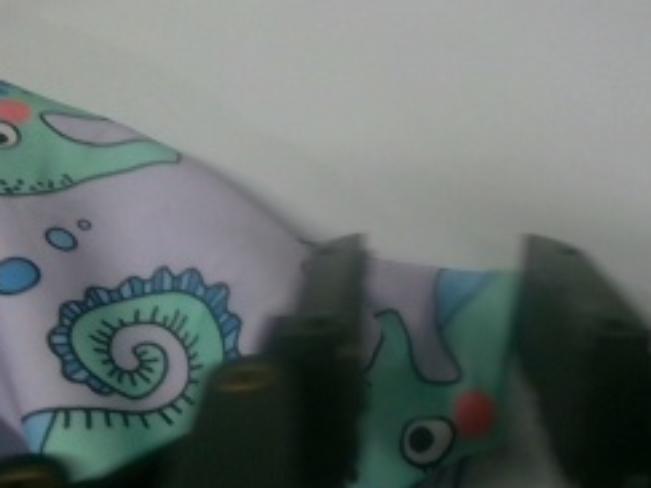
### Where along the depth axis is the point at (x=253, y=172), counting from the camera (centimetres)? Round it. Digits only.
15

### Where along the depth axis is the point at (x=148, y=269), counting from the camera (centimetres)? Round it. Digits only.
13

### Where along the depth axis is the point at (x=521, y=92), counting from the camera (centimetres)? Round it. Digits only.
14

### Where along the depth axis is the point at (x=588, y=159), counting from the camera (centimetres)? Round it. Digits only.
13

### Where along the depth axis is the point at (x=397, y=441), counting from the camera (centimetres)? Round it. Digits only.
9

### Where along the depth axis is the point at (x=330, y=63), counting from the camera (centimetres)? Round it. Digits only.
16

